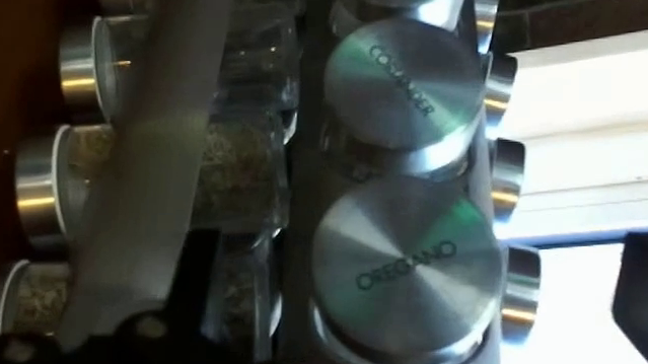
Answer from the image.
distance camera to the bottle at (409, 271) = 0.186 m
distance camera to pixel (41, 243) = 0.256 m
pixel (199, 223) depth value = 0.243 m
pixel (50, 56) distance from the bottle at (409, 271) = 0.219 m
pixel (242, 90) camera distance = 0.274 m
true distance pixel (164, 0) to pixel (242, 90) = 0.055 m
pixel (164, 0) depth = 0.293 m
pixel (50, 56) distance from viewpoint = 0.330 m
